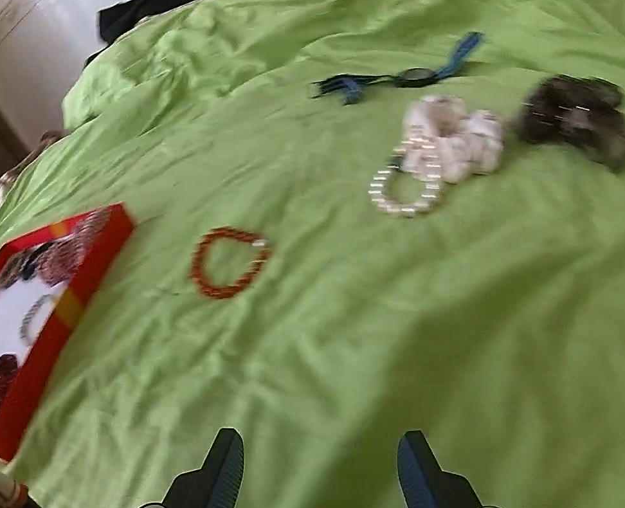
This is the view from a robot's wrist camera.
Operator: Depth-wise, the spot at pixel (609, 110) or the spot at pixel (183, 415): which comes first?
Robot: the spot at pixel (183, 415)
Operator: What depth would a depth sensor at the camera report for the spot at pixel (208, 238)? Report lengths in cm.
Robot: 30.2 cm
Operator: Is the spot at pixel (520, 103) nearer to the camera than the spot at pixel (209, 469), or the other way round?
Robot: the spot at pixel (209, 469)
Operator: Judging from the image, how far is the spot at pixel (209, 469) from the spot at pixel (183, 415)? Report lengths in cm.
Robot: 11.5 cm
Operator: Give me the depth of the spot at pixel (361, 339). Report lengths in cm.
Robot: 19.3 cm
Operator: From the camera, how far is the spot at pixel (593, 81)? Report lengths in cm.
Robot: 23.1 cm
